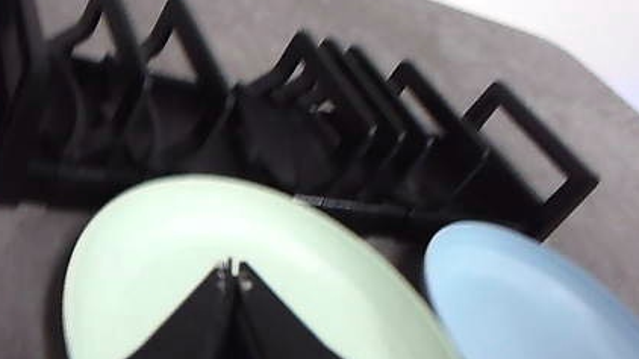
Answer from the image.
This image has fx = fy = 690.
Should the TCP slide left or right to align with the green plate at [161, 252]? Answer: left
Along the approach direction, how far is the green plate at [161, 252] past the fingertips? Answer: about 19.3 cm
